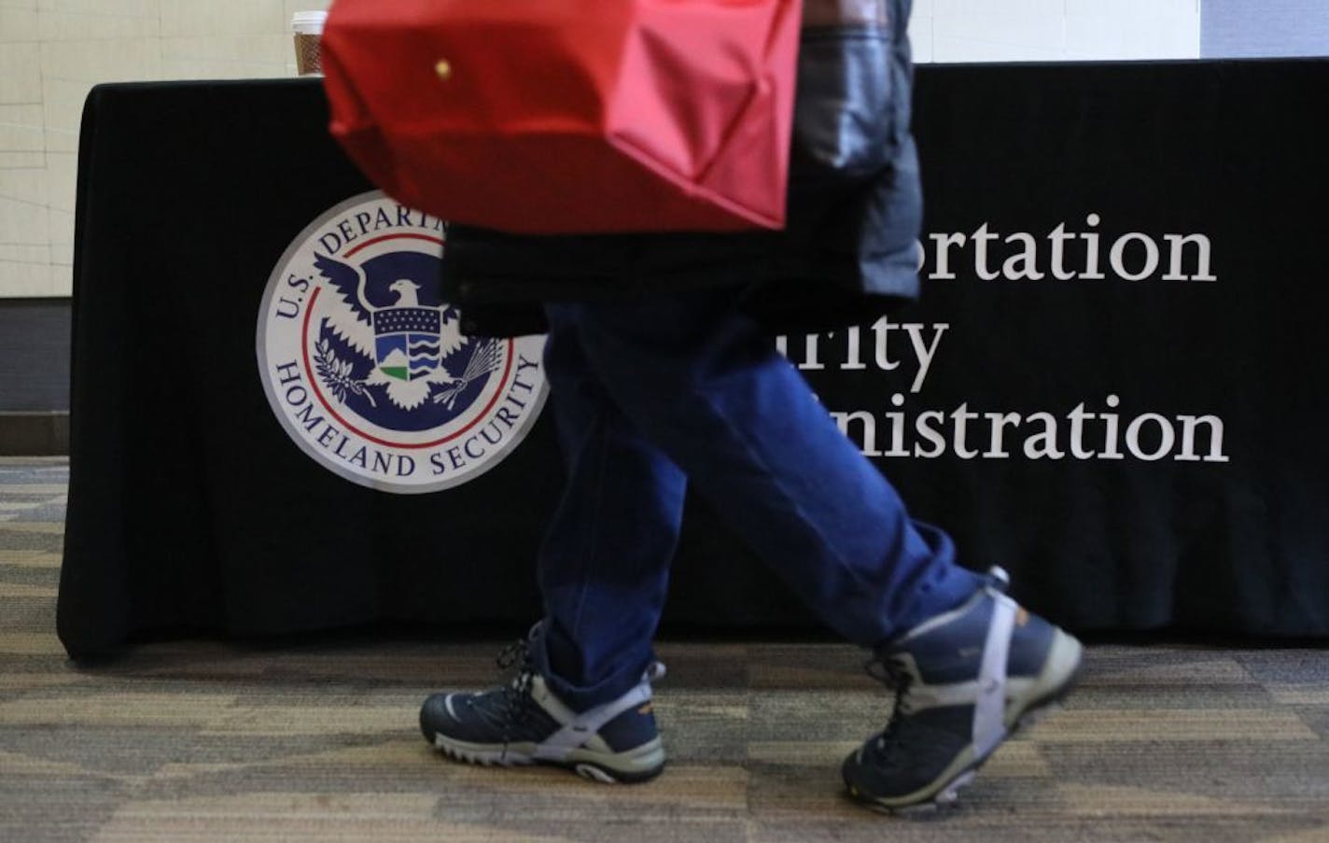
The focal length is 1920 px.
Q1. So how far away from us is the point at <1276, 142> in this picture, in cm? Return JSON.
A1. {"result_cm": 259.0}

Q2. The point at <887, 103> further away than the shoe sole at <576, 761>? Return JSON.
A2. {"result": false}

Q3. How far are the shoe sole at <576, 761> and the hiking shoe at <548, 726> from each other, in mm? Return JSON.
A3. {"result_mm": 54}

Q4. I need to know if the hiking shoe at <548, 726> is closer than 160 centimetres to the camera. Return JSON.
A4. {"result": false}

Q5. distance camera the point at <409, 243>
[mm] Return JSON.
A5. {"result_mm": 2704}

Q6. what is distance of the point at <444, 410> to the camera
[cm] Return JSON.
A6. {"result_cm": 272.3}

